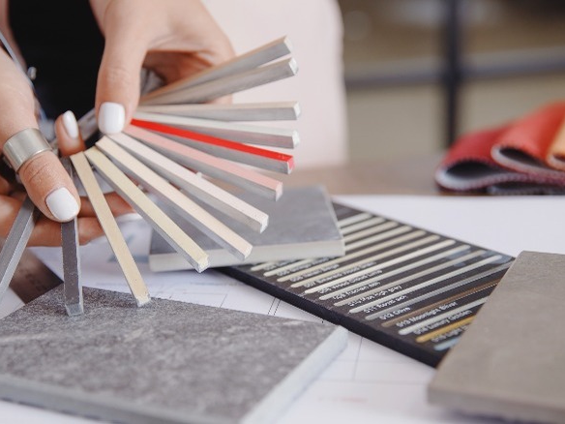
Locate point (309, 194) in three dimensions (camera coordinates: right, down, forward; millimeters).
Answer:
(23, -16, 657)

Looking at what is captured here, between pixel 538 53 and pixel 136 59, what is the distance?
5.82 feet

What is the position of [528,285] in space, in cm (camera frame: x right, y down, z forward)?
(14, 4, 43)

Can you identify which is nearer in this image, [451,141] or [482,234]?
[482,234]

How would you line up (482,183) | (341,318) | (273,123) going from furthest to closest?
1. (273,123)
2. (482,183)
3. (341,318)

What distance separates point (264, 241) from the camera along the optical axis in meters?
0.55

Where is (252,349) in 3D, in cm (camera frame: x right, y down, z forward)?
(-2, 7, 39)

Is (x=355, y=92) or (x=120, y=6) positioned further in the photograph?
(x=355, y=92)

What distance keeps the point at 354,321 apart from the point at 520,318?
96 mm

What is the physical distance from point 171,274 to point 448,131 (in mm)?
1696

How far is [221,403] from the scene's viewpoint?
34 cm

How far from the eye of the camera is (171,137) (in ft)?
1.81

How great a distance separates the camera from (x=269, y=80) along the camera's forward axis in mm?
519

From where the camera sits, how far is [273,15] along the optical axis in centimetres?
94

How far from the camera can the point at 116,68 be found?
55cm

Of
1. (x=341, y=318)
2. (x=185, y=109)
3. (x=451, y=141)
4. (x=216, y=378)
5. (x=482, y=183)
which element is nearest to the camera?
(x=216, y=378)

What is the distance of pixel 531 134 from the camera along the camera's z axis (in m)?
0.78

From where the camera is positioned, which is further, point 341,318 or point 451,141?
point 451,141

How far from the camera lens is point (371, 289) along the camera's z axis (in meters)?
0.49

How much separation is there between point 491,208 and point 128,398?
1.41 feet

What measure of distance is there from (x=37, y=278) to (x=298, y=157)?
0.51 meters

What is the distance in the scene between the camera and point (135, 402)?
347 mm

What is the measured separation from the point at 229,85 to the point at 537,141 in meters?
0.37
